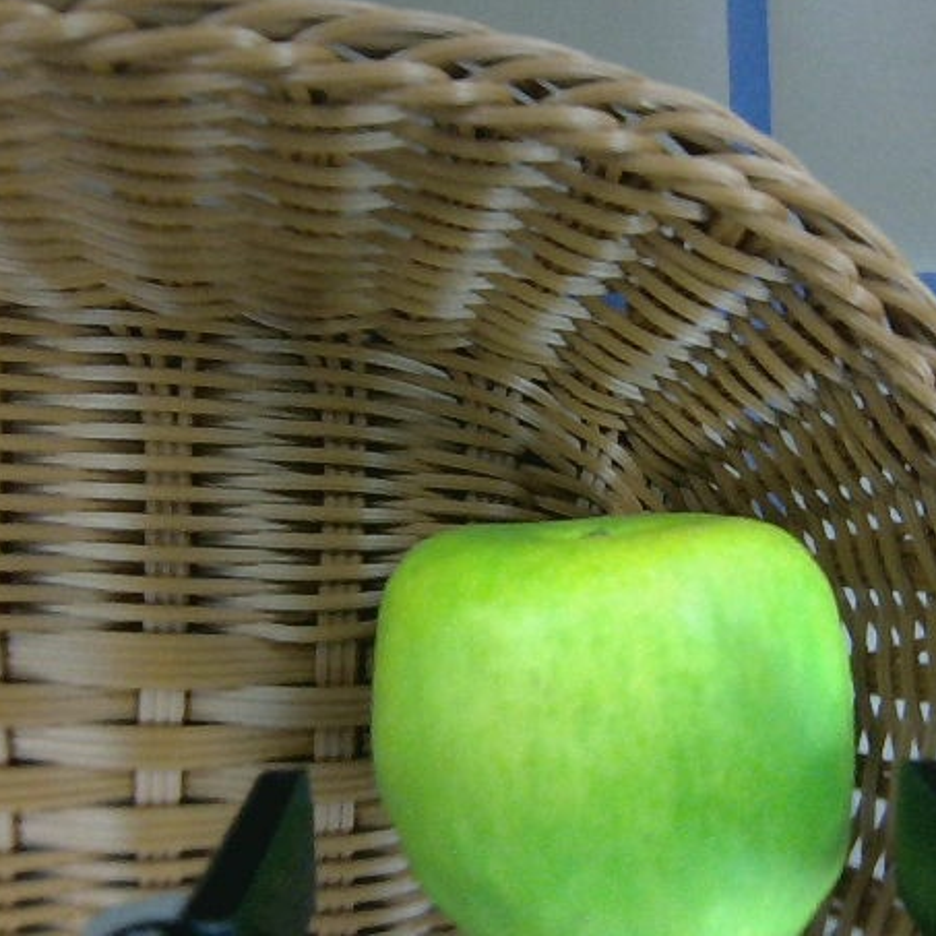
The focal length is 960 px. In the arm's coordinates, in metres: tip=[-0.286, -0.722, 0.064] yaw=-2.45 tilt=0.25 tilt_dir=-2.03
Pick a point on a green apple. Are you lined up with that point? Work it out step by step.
Green apple: at (612, 720)
Where the gripper would land: (598, 788)
Error right in the picture: about -0.001 m
Error up in the picture: about 0.015 m
Picture right, in the arm's axes = (cos(yaw), sin(yaw)) = (cos(-2.45), sin(-2.45)) = (-0.770, -0.638)
Picture up, in the arm's axes = (-sin(yaw), cos(yaw)) = (0.638, -0.770)
Move = error right * picture right + error up * picture up = -0.001 * (-0.770, -0.638) + 0.015 * (0.638, -0.770) = (0.010, -0.011) m
New position = tip + move = (-0.286, -0.722) + (0.010, -0.011) = (-0.276, -0.733) m
Distance to move = sqrt(0.010^2 + (-0.011)^2) = 0.015 m
Lined up (within 0.02 m)? 0.015 < 0.02, so yes
